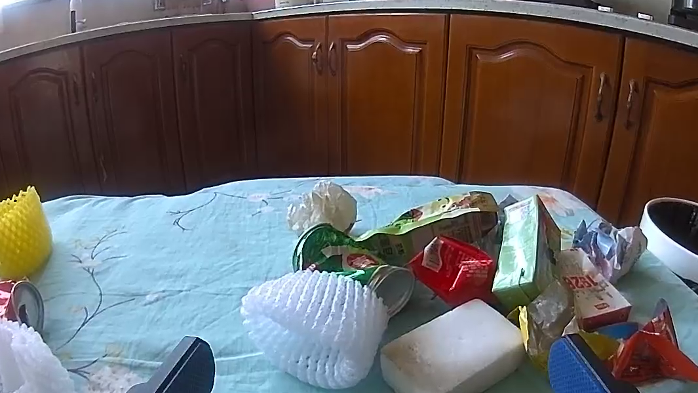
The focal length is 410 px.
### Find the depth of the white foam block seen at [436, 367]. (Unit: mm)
233 mm.

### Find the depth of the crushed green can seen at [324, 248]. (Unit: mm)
331 mm.

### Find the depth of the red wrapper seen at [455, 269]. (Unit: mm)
323 mm.

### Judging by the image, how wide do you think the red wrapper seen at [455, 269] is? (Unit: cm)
7.1 cm.

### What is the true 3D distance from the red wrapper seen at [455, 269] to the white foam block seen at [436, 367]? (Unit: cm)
10.6 cm.

